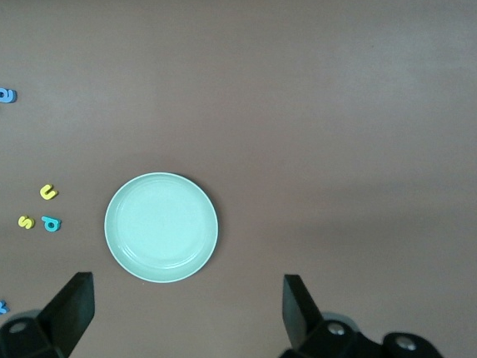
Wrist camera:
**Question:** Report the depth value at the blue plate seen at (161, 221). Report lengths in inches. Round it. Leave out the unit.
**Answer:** 23

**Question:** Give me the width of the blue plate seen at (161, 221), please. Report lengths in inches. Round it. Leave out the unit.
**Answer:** 8

